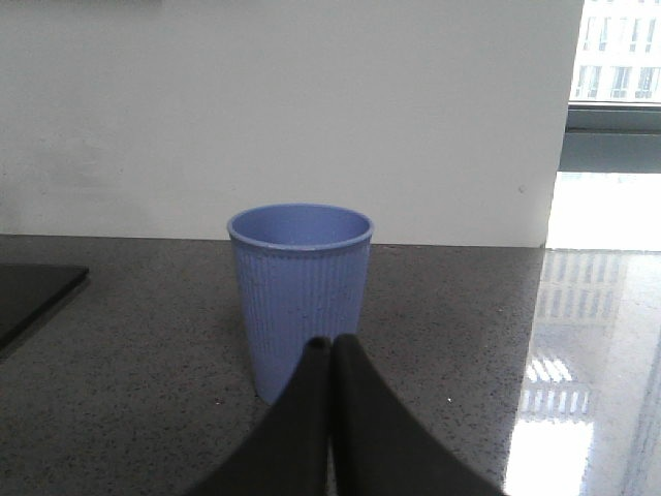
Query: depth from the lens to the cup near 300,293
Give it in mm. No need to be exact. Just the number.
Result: 246
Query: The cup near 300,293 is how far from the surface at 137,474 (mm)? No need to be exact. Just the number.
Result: 119
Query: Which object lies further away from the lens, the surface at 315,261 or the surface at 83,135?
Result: surface at 83,135
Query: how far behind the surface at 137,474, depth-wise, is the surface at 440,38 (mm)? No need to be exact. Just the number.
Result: 250
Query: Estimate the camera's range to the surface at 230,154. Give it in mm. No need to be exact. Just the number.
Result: 543
